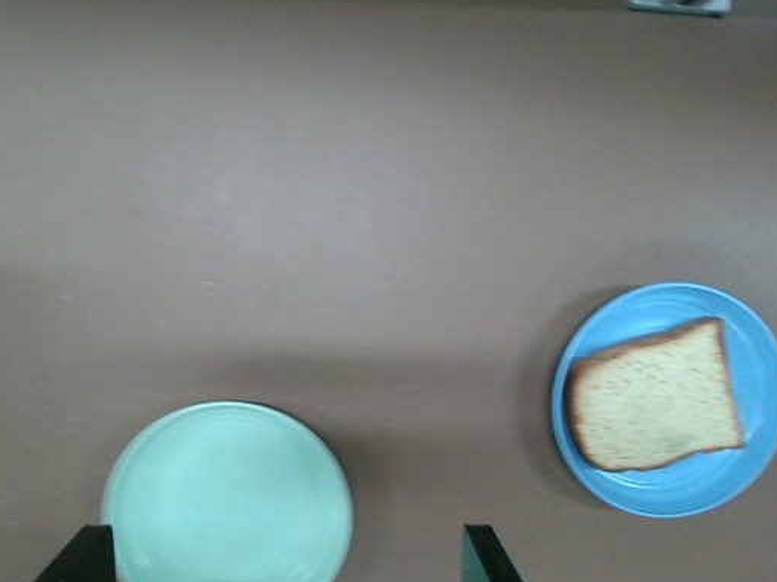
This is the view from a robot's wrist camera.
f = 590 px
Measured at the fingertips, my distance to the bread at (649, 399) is 42.0 centimeters.
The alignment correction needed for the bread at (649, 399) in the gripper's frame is 27.4 centimeters to the right and 3.6 centimeters down.
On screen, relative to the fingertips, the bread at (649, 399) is higher.
